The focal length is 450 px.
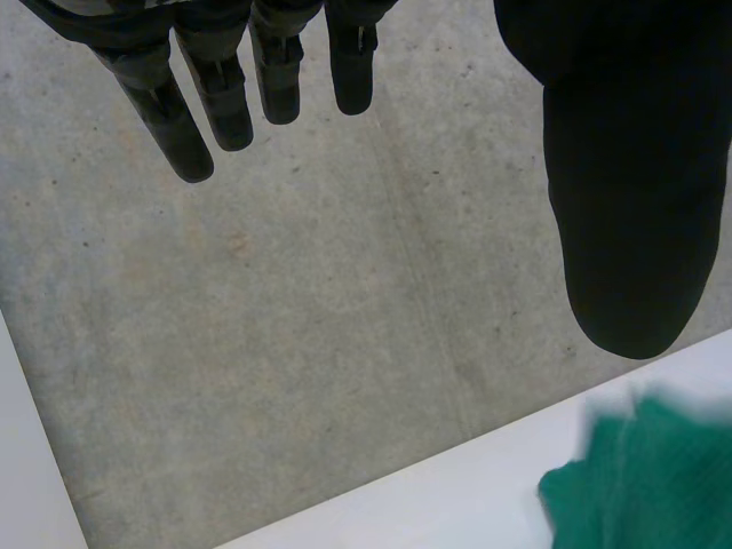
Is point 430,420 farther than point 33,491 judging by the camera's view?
Yes

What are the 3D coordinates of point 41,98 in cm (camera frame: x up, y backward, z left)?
(24.5, -60.8, 44.4)

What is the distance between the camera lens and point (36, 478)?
1.792 ft

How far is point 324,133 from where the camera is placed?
0.678m

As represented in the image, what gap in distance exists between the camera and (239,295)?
654 millimetres

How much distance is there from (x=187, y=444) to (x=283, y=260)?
0.298 metres

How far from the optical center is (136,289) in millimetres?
628

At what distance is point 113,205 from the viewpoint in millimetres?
623

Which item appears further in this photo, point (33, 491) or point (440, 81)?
point (440, 81)

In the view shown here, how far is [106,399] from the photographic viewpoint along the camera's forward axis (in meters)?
0.620

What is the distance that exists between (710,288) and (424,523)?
67.6cm

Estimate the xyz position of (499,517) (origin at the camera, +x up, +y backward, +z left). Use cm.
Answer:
(-28.3, -52.7, -15.6)

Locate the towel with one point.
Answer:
(641, 482)

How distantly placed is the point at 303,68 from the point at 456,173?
0.285 meters

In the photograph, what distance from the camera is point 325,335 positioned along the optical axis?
2.222 ft

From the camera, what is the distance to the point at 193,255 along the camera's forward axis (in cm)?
64.2

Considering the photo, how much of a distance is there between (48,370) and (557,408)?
760mm
